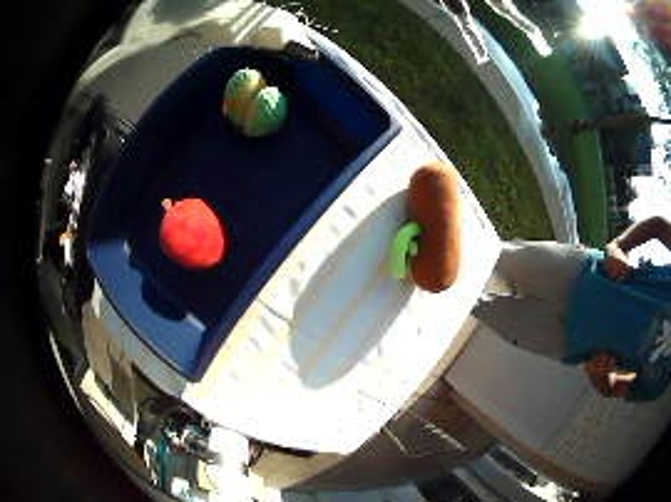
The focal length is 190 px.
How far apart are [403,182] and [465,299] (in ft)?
1.014

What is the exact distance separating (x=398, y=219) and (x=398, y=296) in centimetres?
13.8

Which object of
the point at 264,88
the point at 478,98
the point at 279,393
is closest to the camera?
the point at 264,88

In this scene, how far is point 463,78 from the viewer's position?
1.022 meters

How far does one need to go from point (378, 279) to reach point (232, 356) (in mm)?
279

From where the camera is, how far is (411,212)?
27.0cm

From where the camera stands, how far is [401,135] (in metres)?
0.279

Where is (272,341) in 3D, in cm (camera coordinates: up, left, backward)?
(-14.3, 10.4, -28.1)

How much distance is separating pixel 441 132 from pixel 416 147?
3.920 feet

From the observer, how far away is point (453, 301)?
0.354 metres

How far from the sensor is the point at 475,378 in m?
1.148

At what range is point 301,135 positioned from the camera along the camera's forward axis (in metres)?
0.242

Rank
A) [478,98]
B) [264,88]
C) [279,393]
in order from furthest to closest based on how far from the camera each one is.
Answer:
[478,98] > [279,393] > [264,88]

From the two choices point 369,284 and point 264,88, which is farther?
point 369,284

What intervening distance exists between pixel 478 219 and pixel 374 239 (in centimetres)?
27.1

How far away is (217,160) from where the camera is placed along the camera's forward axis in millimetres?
223

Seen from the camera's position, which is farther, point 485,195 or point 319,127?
point 485,195

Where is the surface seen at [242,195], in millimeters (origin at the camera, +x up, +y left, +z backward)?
(72, 129, -238)

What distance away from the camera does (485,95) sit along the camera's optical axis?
1.089 meters

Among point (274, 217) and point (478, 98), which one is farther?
point (478, 98)

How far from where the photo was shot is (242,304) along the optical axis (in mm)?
169

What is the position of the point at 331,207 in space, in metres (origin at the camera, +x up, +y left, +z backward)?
(0.064, 0.007, -0.274)

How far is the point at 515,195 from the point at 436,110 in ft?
4.135
